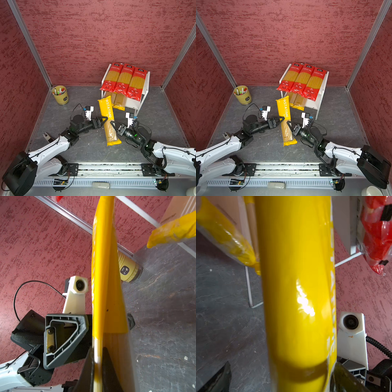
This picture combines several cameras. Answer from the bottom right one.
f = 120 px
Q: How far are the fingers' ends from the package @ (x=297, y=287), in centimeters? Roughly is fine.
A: 7 centimeters
